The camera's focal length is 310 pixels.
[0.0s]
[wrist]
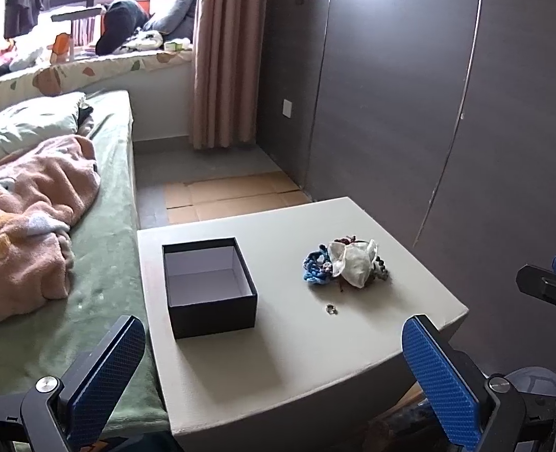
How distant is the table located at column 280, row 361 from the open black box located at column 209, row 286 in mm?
149 mm
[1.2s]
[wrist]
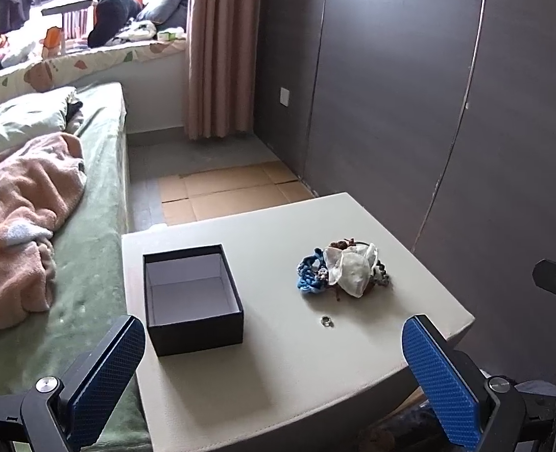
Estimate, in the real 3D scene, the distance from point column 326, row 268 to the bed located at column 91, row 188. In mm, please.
508 mm
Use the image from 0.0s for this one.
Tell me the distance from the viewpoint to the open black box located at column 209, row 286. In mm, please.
425 mm
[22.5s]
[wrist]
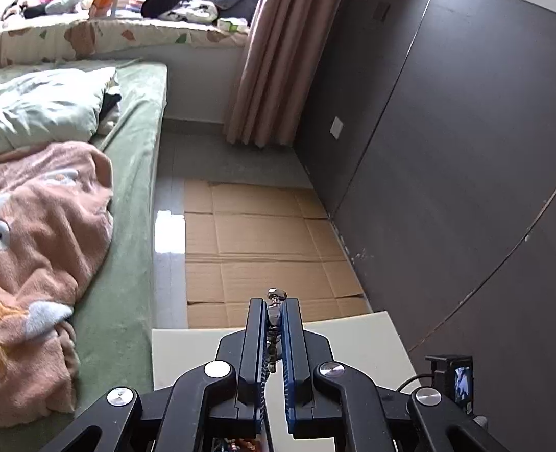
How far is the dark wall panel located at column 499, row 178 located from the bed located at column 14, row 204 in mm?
1072 mm
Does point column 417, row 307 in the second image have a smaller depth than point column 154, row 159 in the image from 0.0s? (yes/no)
yes
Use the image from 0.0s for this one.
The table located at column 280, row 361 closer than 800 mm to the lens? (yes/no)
yes
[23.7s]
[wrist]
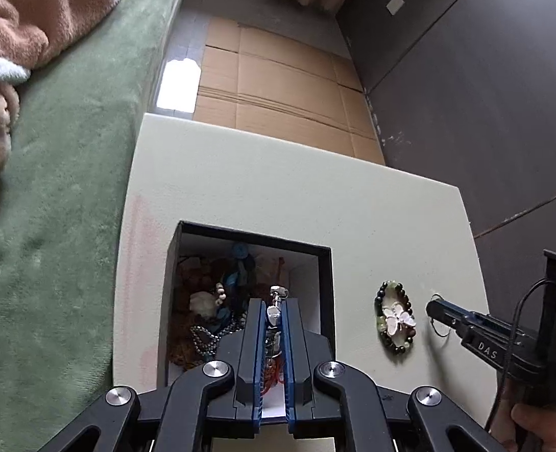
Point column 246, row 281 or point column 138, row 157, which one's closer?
point column 246, row 281
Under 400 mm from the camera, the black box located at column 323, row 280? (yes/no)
yes
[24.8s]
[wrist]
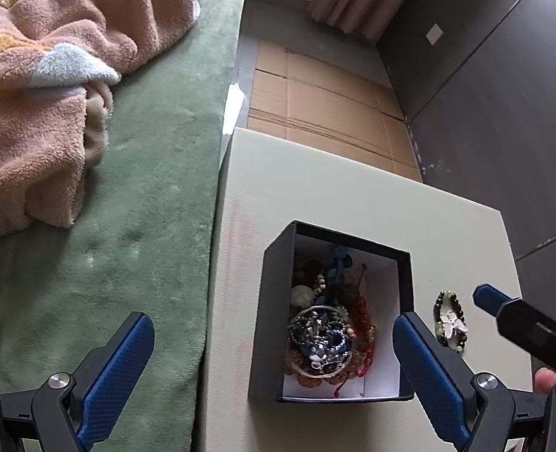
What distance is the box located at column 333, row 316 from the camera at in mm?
216 mm
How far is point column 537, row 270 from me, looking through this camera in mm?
595 mm
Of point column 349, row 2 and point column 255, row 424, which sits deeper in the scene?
point column 349, row 2
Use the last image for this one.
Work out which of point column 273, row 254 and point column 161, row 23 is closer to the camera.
point column 273, row 254
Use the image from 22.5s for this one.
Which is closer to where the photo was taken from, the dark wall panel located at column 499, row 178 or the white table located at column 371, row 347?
the white table
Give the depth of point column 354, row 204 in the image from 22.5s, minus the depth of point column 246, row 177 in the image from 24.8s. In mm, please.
1036 mm
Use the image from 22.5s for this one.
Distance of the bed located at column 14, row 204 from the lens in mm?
404 mm
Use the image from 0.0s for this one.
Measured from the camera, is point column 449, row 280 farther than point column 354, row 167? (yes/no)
no
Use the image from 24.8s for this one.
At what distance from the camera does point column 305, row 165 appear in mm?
313 mm
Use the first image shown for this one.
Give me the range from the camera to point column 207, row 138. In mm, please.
1822 mm
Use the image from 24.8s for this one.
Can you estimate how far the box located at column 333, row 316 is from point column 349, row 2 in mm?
1580 mm
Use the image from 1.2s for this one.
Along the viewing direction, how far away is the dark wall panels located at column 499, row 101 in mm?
556 mm
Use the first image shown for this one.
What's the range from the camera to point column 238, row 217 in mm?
578 mm
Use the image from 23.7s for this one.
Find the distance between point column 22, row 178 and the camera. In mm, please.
185 mm
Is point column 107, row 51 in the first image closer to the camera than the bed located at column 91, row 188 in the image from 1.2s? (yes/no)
no
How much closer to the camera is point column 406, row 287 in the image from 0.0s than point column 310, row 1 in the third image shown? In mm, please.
803 mm
